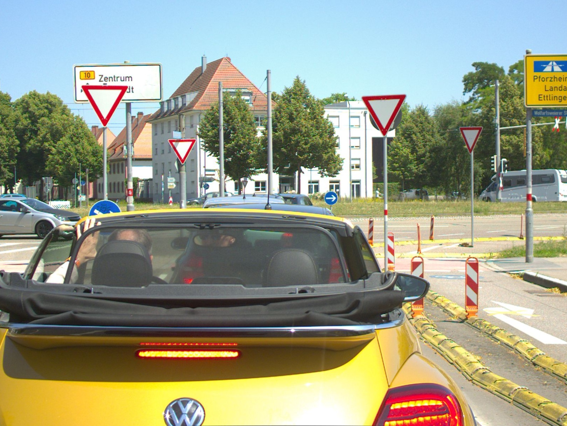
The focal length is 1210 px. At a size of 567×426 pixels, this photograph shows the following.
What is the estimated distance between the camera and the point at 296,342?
11.8ft

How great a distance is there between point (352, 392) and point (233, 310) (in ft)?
1.84

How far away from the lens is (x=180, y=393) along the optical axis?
11.2ft

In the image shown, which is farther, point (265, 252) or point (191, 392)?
point (265, 252)

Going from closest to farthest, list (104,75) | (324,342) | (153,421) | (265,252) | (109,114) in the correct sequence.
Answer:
(153,421) → (324,342) → (265,252) → (109,114) → (104,75)

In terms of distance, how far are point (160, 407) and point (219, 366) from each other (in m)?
0.22

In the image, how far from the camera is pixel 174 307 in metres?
3.87

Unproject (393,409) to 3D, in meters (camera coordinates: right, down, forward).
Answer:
(0.32, 0.57, 3.56)

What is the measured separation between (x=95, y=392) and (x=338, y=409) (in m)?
0.69

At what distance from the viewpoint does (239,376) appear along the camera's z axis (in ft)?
11.4

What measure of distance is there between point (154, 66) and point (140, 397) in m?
22.5

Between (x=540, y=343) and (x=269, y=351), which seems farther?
(x=540, y=343)

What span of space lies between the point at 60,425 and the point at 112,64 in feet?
74.0

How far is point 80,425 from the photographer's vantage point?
3333 millimetres

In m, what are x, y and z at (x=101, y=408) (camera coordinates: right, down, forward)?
(-0.50, 0.54, 3.35)

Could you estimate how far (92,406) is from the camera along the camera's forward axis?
11.0ft

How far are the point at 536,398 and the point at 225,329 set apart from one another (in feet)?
17.6

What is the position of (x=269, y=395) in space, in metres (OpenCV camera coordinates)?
(-0.04, 0.51, 3.42)

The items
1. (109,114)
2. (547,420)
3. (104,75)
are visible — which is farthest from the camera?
(104,75)

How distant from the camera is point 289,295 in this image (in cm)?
464

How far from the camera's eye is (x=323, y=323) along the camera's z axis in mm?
3708

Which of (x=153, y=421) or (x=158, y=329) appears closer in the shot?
(x=153, y=421)

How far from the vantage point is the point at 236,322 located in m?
3.75
